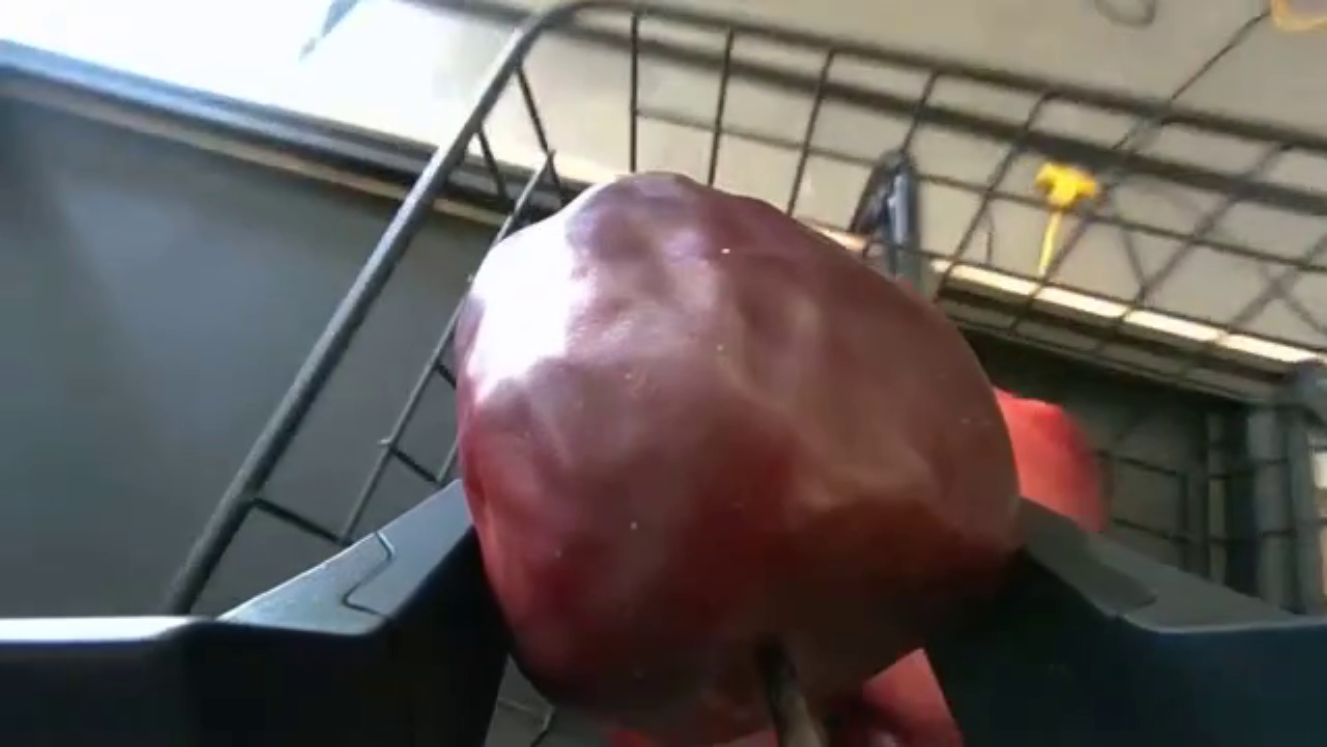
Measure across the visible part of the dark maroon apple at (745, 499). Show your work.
Actual size: about 6.3 cm
Opposite edges: (635, 176), (813, 696)
Apparent size = sqrt((813 - 635)^2 + (696 - 176)^2) = 550 px
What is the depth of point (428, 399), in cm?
27.8
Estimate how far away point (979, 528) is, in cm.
6.7
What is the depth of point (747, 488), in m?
0.060
